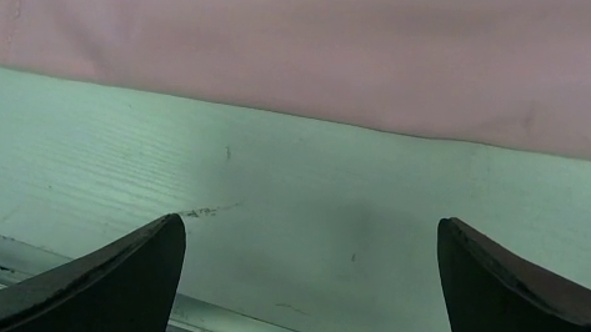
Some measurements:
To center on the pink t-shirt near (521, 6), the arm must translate right.
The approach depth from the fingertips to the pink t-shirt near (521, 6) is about 11.0cm.
